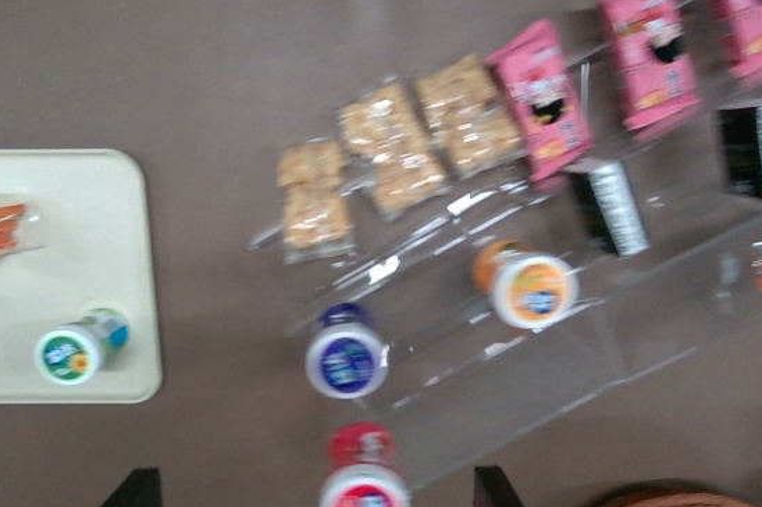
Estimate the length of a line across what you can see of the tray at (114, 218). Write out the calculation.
Actual span ≈ 27.1 cm
Edge pixels: (34, 150), (34, 403)
Span in pixels = 403 - 150 = 253 px
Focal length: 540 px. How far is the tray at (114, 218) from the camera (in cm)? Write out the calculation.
Distance = focal length * actual span / span in pixels = 540 * 27.1 / 253 = 57.8 cm
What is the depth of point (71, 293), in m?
0.555
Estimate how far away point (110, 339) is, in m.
0.522
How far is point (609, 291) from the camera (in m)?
0.560
